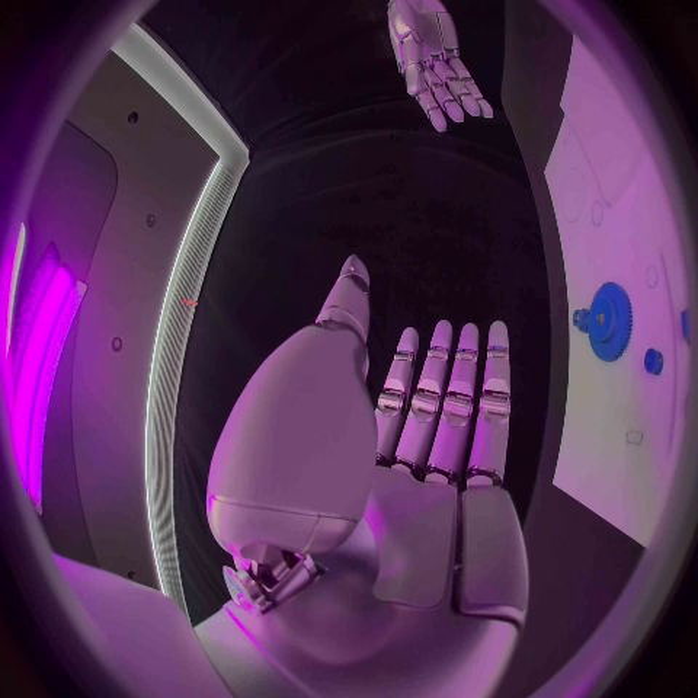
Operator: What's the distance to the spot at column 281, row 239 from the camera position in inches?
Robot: approximately 33.5 inches
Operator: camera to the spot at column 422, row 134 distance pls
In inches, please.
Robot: approximately 24.7 inches
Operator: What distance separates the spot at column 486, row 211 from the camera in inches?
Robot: approximately 19.1 inches
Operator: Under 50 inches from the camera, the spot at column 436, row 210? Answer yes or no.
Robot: yes
